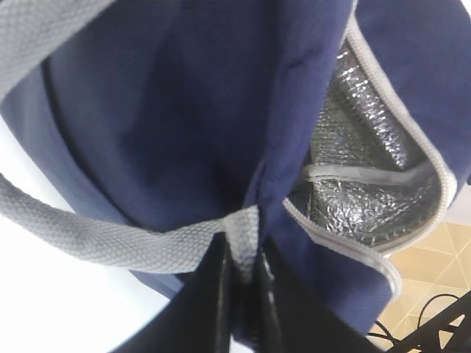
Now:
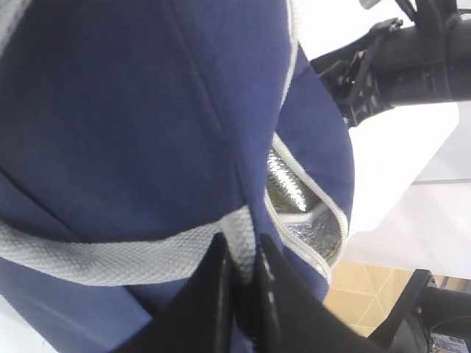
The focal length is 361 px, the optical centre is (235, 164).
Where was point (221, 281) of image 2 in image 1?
on the gripper
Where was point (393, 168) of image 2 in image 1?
out of view
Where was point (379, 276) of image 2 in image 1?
[462, 236]
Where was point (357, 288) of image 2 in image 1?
[436, 247]
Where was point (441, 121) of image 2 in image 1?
out of view
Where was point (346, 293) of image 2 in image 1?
[424, 252]
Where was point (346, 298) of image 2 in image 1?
[423, 256]
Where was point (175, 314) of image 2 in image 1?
on the gripper
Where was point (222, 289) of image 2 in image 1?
on the gripper
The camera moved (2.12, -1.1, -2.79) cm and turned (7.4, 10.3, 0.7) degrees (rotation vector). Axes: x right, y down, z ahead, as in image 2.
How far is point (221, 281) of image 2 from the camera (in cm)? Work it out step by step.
Same point in image 1: it moves with the camera, so can't triangulate
Depth ≈ 8.7 cm
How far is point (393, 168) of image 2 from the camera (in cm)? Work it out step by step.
Same point in image 1: out of view, so can't triangulate
Depth ≈ 57.3 cm
